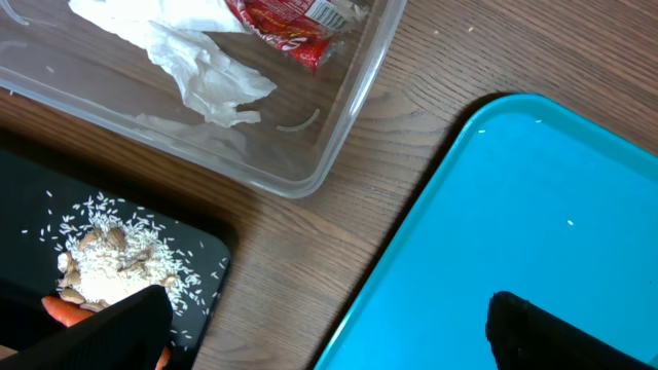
In this image, the red wrapper at (298, 25) sits on the gripper's left.
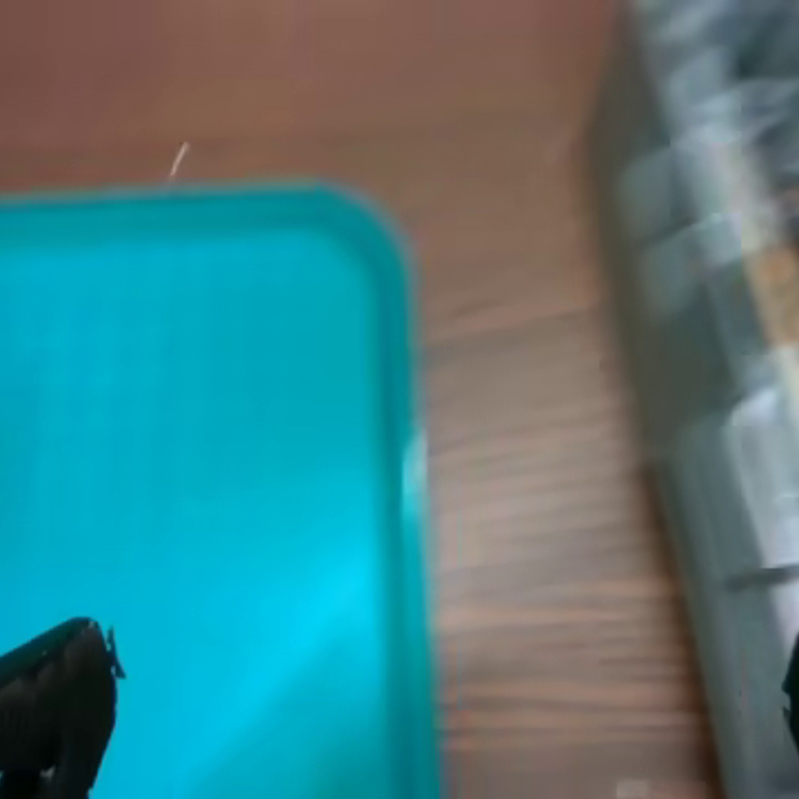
In this image, the teal tray at (85, 409) sits on the gripper's left.
